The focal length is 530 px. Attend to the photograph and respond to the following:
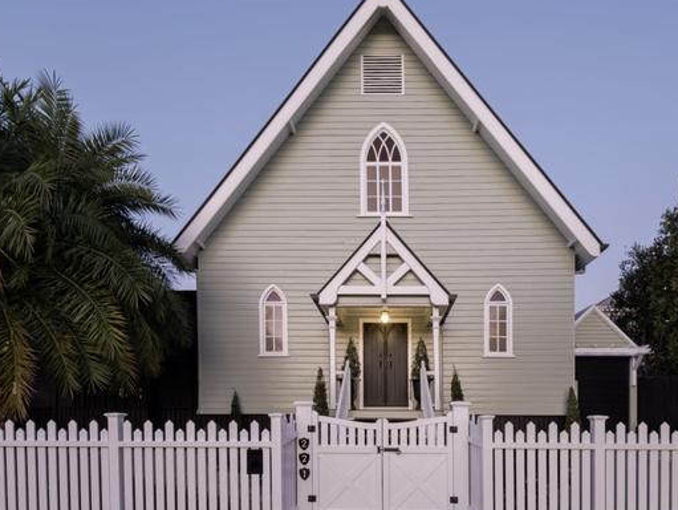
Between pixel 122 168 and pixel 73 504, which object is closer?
pixel 73 504

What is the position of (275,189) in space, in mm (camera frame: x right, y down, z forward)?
(-1561, -1609, 12985)

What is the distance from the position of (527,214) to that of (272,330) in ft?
22.3

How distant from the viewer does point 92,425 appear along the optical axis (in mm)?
7013

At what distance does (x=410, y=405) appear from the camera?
43.0 feet

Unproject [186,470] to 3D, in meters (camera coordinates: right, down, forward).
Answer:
(-2.06, 2.90, 7.14)

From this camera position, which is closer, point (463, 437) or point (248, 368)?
point (463, 437)

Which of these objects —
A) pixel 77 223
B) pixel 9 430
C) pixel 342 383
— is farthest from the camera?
pixel 342 383

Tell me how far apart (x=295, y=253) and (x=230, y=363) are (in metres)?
3.12

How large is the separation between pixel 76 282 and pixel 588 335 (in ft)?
45.7

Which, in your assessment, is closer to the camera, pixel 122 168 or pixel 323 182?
pixel 122 168

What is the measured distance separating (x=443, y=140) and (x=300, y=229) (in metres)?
4.10

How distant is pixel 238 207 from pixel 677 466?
9912mm

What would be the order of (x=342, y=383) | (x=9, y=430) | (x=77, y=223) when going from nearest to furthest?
(x=9, y=430), (x=77, y=223), (x=342, y=383)

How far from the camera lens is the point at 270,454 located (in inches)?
280

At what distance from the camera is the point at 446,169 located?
1299 centimetres

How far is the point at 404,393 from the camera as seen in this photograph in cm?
1350

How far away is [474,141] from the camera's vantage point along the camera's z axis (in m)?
12.9

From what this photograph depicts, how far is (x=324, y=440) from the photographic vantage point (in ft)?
25.8

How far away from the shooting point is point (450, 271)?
13024 mm

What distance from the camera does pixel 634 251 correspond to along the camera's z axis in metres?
33.1

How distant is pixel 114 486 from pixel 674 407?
15119 mm

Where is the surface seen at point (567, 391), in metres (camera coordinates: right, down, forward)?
(5.47, 3.26, 12.90)
